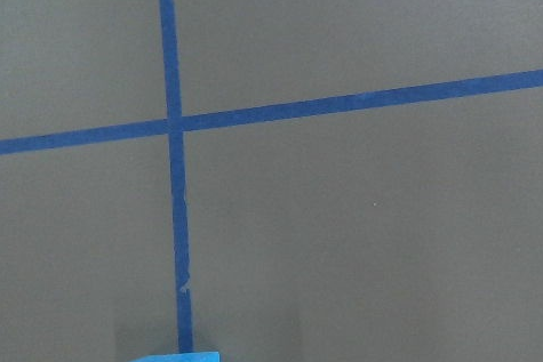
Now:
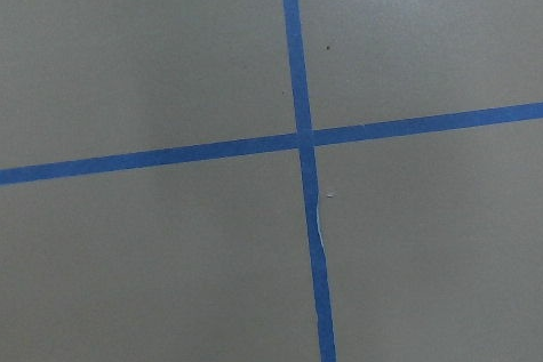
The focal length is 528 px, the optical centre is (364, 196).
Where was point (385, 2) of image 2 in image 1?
out of view
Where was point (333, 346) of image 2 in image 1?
out of view
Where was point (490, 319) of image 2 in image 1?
out of view
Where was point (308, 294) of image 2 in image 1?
out of view
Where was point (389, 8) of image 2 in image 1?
out of view
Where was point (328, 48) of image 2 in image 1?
out of view
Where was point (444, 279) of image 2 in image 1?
out of view
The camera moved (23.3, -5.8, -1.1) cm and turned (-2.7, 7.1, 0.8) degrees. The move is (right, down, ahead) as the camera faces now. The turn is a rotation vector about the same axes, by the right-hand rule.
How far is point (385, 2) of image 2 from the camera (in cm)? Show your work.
In image 1: out of view, so can't triangulate
Depth ≈ 34.1 cm
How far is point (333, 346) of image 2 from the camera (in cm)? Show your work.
In image 1: out of view, so can't triangulate
Depth ≈ 33.5 cm
